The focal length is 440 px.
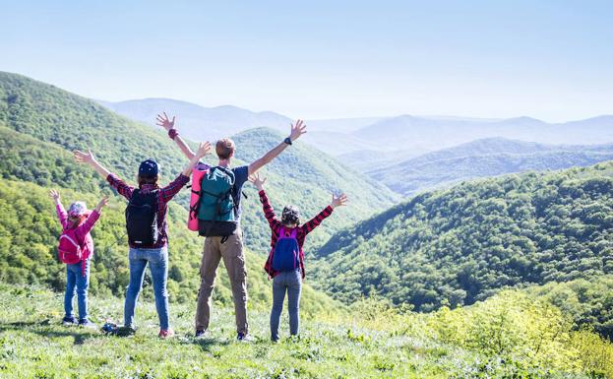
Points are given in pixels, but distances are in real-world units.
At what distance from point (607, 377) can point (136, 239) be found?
10.7m

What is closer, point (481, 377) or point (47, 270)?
point (481, 377)

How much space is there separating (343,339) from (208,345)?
3172 millimetres

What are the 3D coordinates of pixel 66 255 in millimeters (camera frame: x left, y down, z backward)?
(4534, 1245, -8367)

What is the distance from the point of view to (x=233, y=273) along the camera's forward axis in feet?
24.9

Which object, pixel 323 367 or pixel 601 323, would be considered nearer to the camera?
pixel 323 367

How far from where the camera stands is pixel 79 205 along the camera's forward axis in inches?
338

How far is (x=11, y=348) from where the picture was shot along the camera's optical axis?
6551mm

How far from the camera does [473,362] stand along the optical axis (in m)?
8.19

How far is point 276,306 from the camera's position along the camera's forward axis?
8.16 meters

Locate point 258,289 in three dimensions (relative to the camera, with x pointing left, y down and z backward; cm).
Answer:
(805, 1675, -7394)

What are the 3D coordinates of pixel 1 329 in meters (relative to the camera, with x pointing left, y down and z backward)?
(5.29, 2.42, -7.69)

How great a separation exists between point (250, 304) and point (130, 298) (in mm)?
7299

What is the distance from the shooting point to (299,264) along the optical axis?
809 cm

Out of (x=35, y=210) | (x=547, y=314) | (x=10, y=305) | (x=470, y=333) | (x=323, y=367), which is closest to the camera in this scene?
(x=323, y=367)

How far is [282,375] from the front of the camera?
6535mm

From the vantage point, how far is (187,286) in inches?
2574

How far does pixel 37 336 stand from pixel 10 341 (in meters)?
0.54

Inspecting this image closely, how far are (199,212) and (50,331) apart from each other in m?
3.61

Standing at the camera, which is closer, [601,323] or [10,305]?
[10,305]

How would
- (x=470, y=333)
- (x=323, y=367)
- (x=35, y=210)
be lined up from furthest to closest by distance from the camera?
(x=35, y=210) > (x=470, y=333) > (x=323, y=367)

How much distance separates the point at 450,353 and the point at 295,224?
4374 millimetres

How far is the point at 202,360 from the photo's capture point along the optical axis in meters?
6.90
